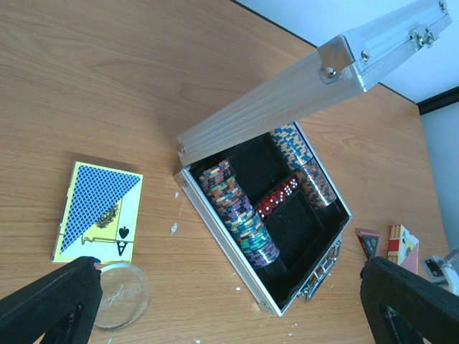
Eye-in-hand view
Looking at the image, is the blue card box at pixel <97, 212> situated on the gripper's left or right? left
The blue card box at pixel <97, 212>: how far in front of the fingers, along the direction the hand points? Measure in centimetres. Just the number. 14.8
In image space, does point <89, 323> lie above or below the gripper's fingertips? below
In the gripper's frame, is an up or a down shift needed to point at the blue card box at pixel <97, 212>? down
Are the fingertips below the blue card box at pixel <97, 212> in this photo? yes
